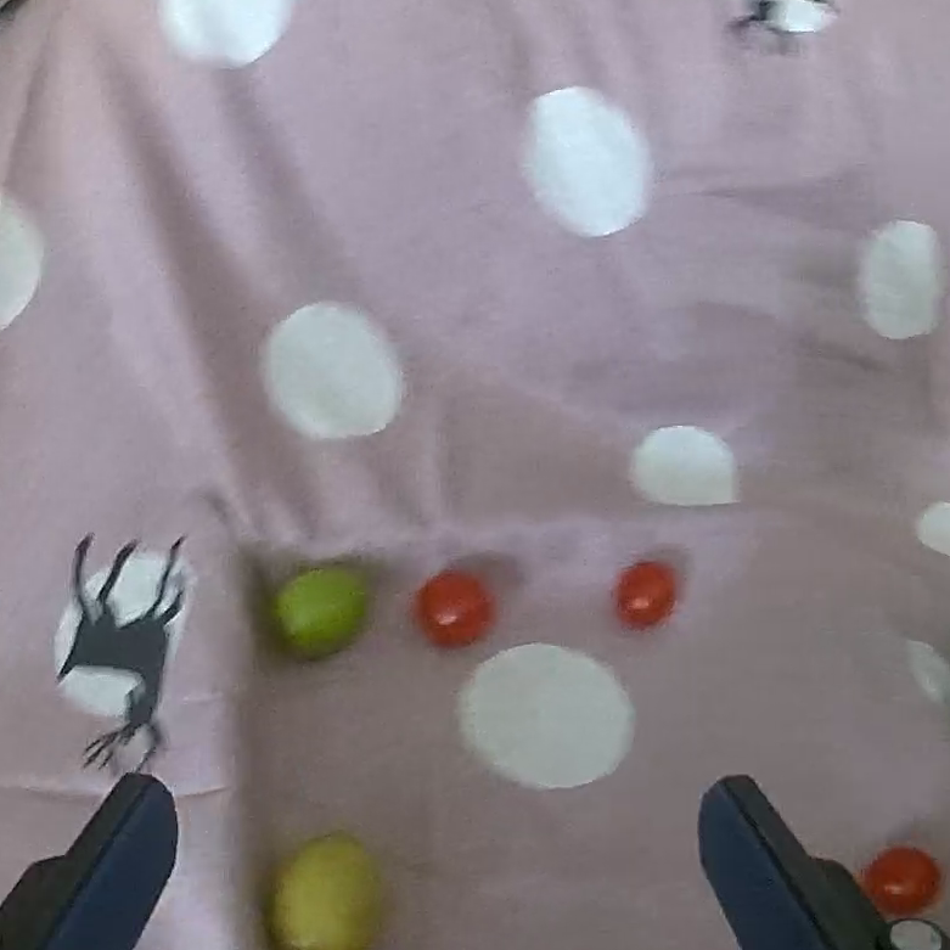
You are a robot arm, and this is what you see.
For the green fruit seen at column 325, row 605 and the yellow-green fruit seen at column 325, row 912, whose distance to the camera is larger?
The green fruit.
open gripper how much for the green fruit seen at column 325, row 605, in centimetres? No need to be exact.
4 centimetres.
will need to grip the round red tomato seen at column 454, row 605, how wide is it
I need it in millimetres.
32 millimetres.
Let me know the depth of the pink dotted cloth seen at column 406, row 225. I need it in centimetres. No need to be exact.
32 centimetres.
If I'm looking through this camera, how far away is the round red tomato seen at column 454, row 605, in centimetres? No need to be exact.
30 centimetres.
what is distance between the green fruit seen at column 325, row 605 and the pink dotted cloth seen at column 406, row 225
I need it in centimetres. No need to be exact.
18 centimetres.
